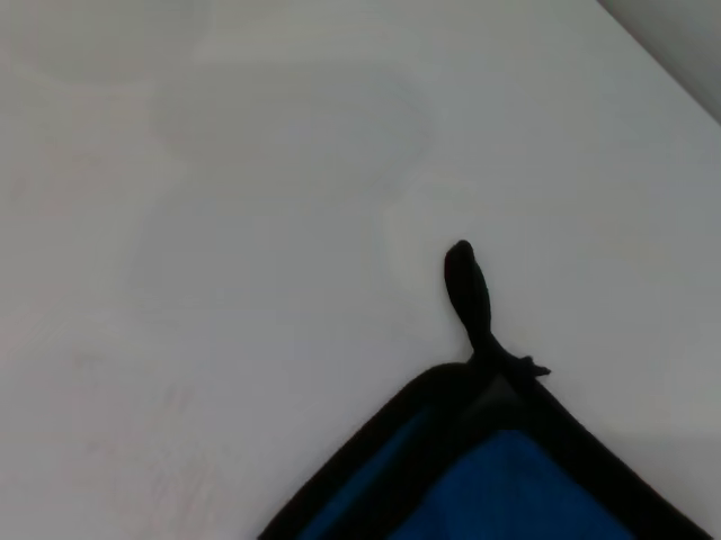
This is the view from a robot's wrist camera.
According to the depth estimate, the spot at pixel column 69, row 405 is 8.4 inches from the camera.
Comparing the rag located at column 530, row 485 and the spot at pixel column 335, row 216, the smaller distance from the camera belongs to the rag located at column 530, row 485.
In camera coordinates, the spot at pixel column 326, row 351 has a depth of 9.2 inches.
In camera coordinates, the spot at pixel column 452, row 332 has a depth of 9.7 inches.
